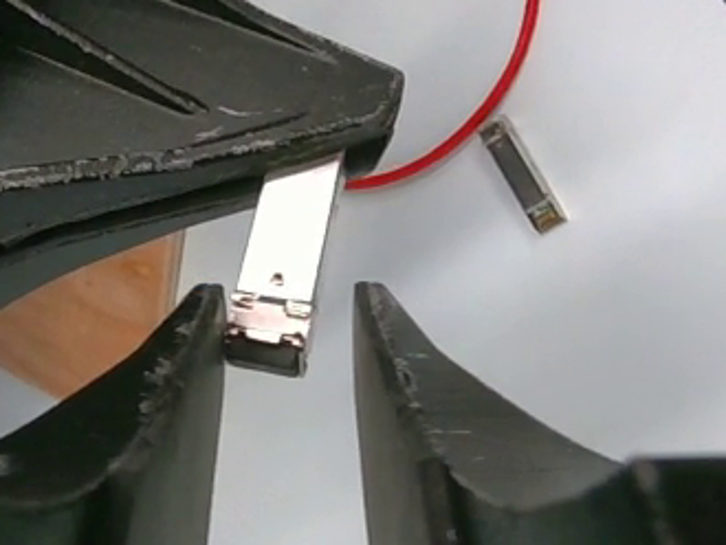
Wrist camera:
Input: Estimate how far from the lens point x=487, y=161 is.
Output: Roughly 41 cm
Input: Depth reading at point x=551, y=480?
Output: Roughly 7 cm
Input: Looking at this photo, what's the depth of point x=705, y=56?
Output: Roughly 36 cm
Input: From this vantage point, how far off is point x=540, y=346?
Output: Roughly 41 cm
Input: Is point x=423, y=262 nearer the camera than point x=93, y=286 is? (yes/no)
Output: Yes
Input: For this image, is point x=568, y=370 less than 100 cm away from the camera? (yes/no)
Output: Yes
